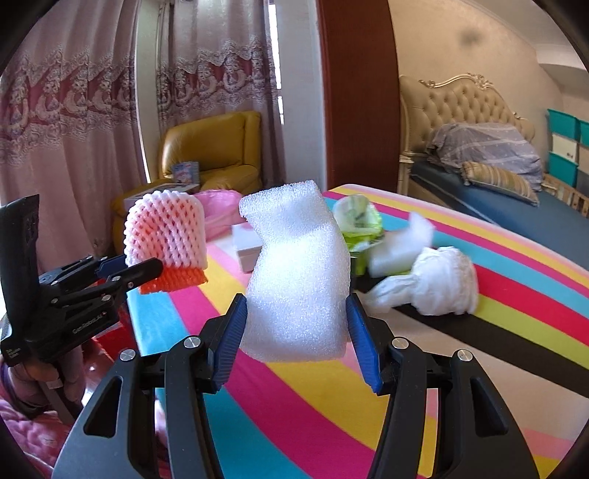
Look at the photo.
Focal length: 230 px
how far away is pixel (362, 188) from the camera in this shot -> I'd estimate 576 mm.
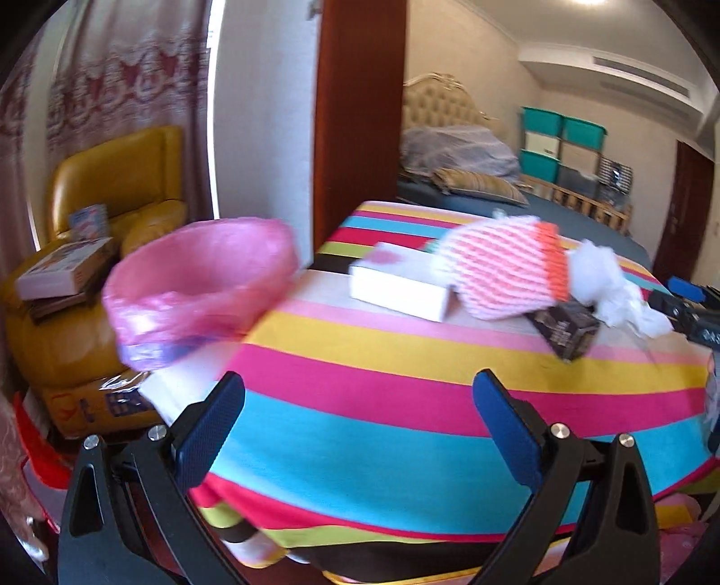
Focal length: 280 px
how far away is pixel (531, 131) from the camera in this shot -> I'd estimate 2652 mm.
